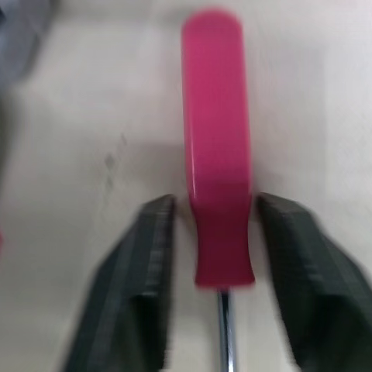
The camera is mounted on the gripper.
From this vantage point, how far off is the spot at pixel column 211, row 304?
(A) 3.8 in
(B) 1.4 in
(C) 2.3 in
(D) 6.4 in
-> A
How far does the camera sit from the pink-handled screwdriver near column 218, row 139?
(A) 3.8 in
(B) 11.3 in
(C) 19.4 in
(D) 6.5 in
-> A
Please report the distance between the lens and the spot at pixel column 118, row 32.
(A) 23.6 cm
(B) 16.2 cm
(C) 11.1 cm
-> C
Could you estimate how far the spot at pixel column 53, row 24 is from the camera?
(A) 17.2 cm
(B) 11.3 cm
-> B
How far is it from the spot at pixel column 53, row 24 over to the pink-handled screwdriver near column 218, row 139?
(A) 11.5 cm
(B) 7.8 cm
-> B
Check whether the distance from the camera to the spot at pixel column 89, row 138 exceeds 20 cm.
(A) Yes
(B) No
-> B
